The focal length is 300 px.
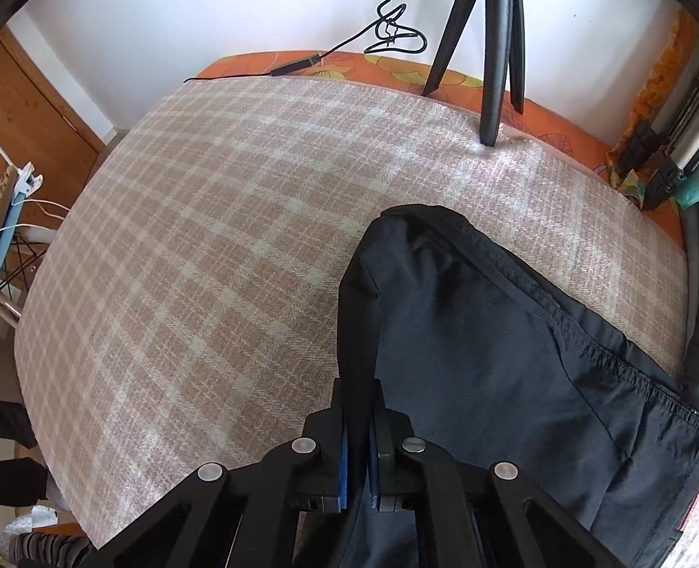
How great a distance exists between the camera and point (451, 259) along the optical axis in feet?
0.563

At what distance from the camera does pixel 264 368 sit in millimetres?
172

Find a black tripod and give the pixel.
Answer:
[494,52]

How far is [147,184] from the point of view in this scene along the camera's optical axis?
272mm

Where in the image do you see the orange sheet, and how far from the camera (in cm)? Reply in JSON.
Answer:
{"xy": [567, 126], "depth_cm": 23.1}

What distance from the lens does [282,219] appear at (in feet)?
0.696

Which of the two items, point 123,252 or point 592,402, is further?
point 123,252

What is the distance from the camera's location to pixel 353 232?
7.80 inches

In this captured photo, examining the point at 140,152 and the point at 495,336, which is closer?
the point at 495,336

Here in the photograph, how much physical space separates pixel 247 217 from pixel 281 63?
0.303 m

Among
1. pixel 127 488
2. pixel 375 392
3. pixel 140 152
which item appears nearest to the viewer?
pixel 375 392

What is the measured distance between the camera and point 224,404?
0.546ft

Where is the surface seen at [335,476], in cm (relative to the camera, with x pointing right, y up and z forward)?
(-0.4, -4.9, 6.6)

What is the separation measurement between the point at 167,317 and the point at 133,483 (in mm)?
143

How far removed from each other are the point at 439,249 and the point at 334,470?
139 mm

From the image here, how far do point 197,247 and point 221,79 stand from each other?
12.83 inches

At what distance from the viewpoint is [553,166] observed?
0.665 feet

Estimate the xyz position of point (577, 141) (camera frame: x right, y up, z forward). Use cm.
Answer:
(23.8, 15.7, 22.1)

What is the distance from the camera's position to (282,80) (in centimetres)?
30.1
